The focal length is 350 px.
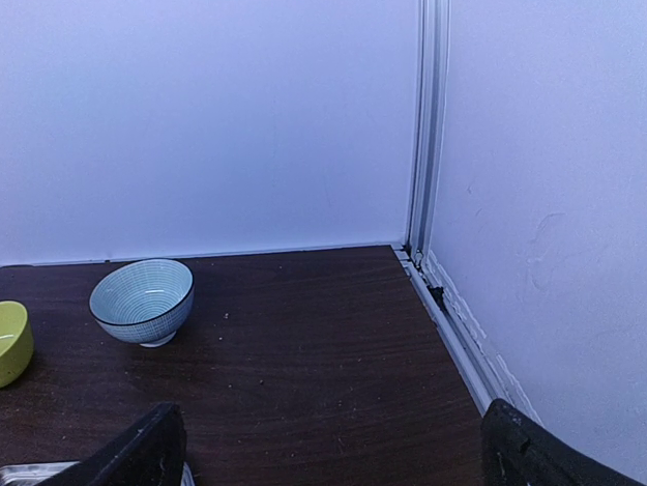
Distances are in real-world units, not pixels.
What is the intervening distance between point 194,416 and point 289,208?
30.8 cm

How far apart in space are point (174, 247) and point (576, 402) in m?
0.521

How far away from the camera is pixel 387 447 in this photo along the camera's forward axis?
9.09 inches

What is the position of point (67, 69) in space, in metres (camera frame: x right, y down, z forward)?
(-0.346, -0.232, 0.346)

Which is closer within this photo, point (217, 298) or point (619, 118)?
point (619, 118)

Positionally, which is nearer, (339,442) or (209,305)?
(339,442)

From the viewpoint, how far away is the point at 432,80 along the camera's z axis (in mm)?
395

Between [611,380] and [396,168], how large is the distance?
37.7 centimetres

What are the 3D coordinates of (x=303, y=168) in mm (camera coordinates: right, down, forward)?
(-26, -99, 461)

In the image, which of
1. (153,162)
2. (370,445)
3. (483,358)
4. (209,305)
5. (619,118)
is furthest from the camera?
(153,162)

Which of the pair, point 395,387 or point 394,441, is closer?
point 394,441

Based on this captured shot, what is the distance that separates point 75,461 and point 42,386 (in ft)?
0.348

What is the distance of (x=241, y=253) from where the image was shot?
19.67 inches

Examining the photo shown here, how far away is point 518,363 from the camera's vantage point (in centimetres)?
29.1

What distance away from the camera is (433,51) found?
378 mm

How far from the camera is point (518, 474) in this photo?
2.72 inches

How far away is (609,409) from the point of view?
0.563 feet

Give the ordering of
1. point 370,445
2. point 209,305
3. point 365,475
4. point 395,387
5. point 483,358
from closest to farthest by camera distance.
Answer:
point 365,475 → point 370,445 → point 395,387 → point 483,358 → point 209,305

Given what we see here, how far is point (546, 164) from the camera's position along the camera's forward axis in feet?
0.792

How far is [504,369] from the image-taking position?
1.019 ft

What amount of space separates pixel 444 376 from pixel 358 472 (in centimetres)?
12.2

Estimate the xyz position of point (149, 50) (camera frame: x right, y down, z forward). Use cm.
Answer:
(-22.0, -24.2, 35.9)

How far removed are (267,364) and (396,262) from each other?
232 mm
